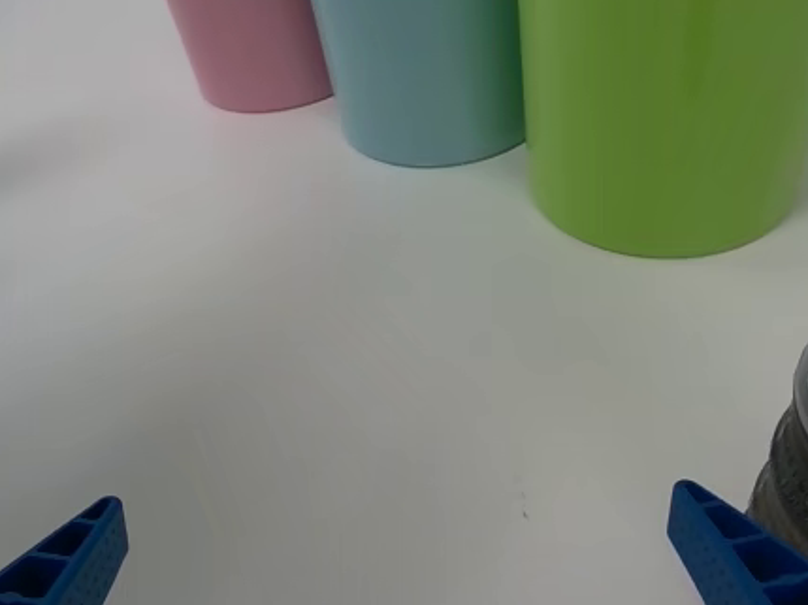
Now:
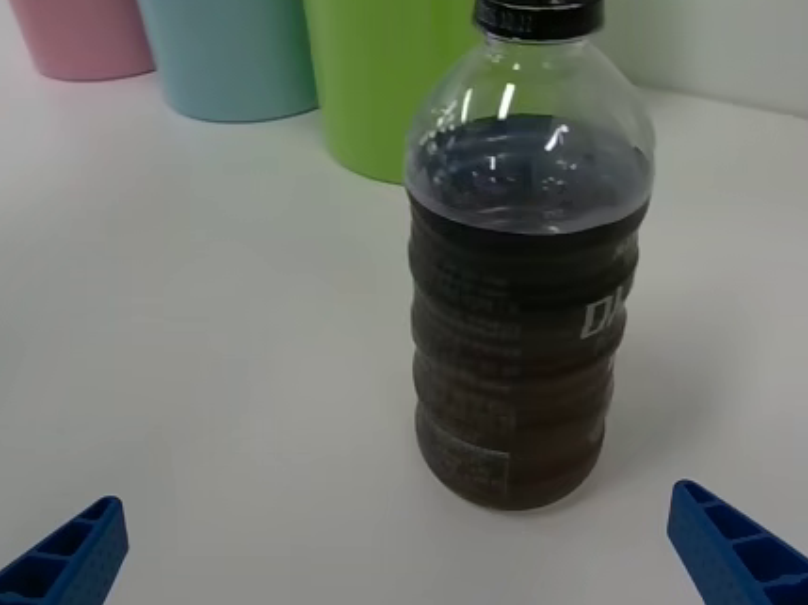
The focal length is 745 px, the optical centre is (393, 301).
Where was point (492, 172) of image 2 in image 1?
out of view
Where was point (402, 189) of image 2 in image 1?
[621, 254]
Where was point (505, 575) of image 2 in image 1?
out of view
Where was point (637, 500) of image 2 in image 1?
out of view
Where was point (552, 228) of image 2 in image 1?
out of view
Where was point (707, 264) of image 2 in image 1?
out of view
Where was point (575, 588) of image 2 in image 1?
out of view
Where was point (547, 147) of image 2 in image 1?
out of view
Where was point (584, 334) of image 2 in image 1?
out of view
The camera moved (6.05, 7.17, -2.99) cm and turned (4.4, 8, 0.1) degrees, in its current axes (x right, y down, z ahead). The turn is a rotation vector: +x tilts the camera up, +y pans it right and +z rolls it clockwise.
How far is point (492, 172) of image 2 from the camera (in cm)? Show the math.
In image 1: out of view, so can't triangulate
Depth by eye ≈ 18.9 cm
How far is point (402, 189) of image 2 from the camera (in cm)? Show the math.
In image 1: (621, 254)
Lens distortion: small
Corrected for the turn = (621, 254) rotated by (-4.4, -8, -0.1) degrees = (511, 312)
Parallax in y = 312 - 189 = 123 px
Pixels from centre = 312 - 301 = 11 px
Depth = (focal length · move down - pixels from centre · move ahead) / parallax = (745 · 7.17 - 11 · (-2.99)) / 123 = (5341.65 - (-32.89)) / 123 = 5374.54 / 123 = 43.7 cm
